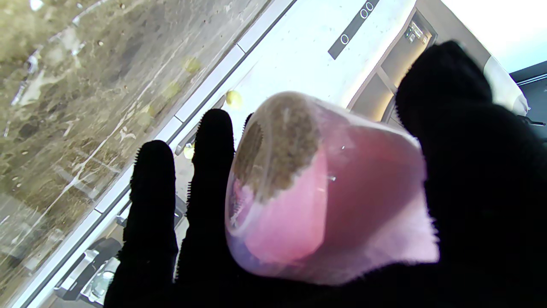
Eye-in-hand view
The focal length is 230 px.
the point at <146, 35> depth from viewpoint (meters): 0.174
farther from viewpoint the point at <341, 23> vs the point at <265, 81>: point at <341, 23>
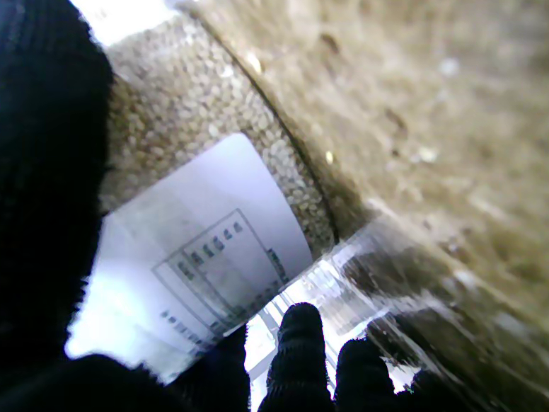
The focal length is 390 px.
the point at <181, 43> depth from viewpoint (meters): 0.087
